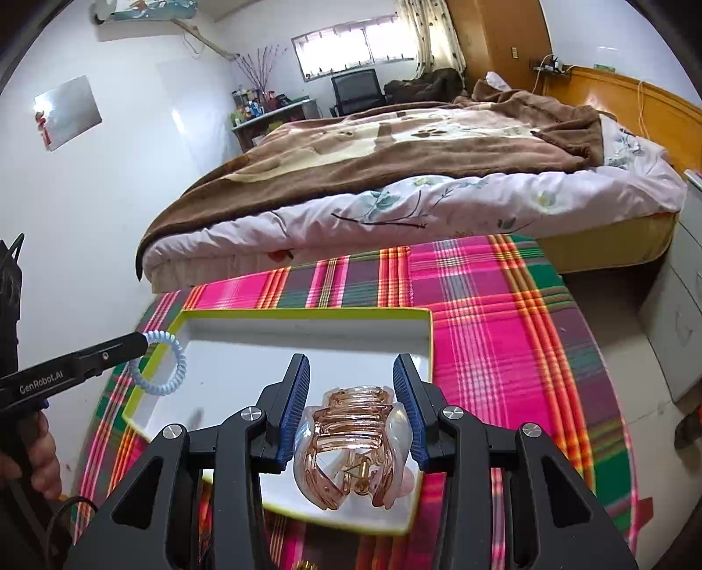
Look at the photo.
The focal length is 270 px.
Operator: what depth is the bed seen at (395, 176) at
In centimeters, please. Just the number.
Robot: 57.6
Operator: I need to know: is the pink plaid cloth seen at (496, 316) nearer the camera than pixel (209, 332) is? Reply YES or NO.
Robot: YES
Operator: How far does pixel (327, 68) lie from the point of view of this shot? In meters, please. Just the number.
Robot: 1.928
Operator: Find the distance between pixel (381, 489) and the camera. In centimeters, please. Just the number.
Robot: 7.4
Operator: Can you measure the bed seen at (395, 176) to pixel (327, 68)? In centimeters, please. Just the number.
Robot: 236.1
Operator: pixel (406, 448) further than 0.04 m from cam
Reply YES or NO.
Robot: YES
